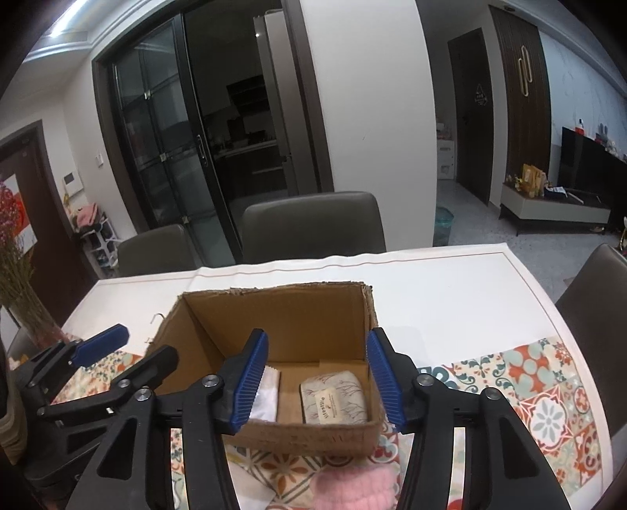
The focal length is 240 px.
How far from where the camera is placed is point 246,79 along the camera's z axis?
2.415 metres

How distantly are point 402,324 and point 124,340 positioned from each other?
373 mm

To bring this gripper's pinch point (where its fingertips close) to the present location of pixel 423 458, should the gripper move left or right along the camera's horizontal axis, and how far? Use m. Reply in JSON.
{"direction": "right", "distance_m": 0.027}

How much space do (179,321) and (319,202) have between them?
1.440 feet

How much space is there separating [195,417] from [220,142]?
3.862 metres

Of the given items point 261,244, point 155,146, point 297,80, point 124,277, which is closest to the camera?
point 261,244

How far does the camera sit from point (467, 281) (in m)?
0.414

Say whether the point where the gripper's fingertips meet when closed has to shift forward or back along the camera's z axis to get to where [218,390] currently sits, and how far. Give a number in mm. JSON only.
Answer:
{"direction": "back", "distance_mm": 57}

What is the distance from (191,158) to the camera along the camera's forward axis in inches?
51.30

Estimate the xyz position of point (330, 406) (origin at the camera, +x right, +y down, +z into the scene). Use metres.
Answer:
(0.016, 0.157, 0.248)

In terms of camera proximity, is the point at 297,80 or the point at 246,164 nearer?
the point at 297,80

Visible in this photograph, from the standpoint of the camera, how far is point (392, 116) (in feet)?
3.265

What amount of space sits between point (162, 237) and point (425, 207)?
4.302 ft

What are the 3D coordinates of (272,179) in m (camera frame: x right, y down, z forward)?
(-0.614, -1.256, 3.141)

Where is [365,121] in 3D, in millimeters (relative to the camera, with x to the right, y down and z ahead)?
(239, -748, 1030)

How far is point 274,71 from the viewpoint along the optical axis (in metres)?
1.065

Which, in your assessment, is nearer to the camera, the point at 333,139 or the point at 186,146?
the point at 333,139

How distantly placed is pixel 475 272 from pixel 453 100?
11.015 feet

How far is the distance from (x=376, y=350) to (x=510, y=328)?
366mm

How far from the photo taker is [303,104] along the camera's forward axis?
1061mm

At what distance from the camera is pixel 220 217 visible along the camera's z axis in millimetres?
1518

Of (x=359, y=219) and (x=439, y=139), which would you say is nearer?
(x=359, y=219)

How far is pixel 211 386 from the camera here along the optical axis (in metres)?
0.072

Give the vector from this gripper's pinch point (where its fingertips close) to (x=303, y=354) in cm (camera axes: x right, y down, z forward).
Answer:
(-2.0, 8.0, 19.1)

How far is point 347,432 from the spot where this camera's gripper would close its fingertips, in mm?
72

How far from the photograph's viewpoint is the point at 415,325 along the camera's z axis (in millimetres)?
362

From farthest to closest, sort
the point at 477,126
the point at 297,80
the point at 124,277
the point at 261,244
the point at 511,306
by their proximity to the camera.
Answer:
the point at 477,126, the point at 297,80, the point at 124,277, the point at 261,244, the point at 511,306
